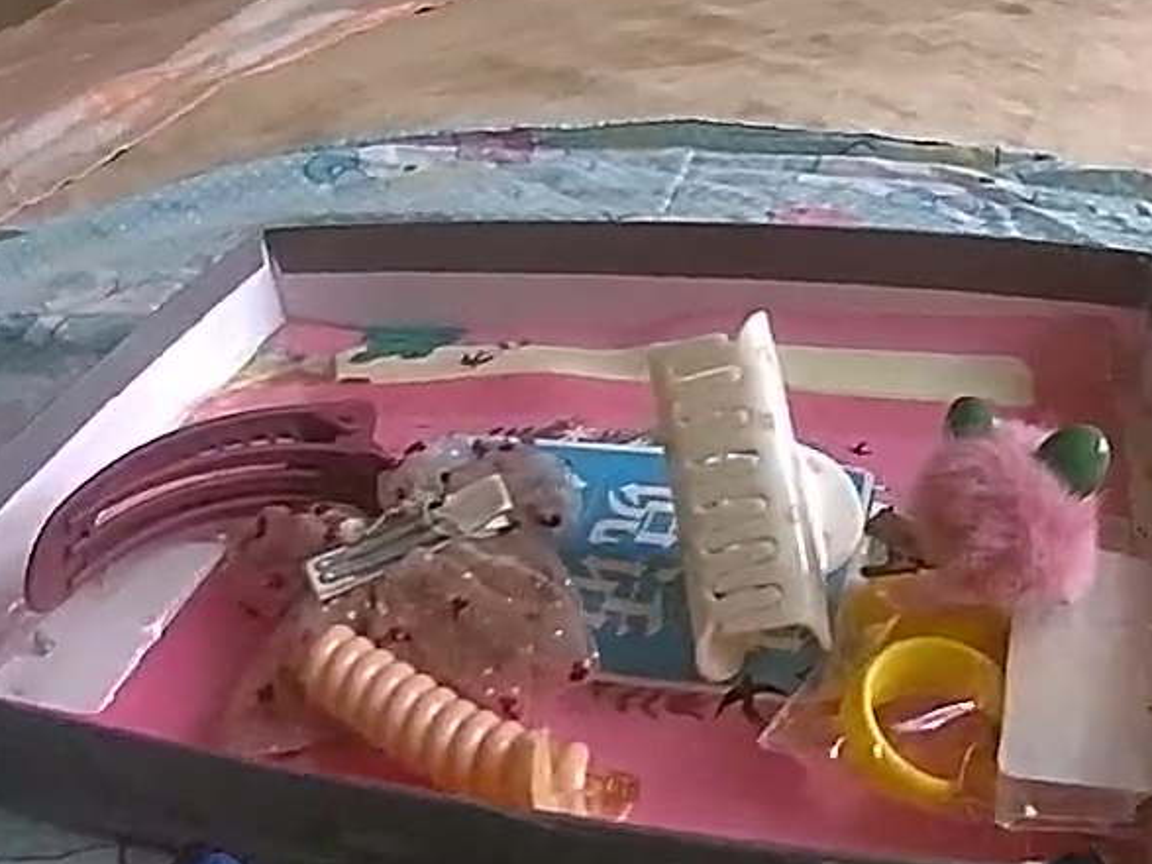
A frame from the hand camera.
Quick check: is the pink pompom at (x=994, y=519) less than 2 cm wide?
no
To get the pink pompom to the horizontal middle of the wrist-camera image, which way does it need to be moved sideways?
left
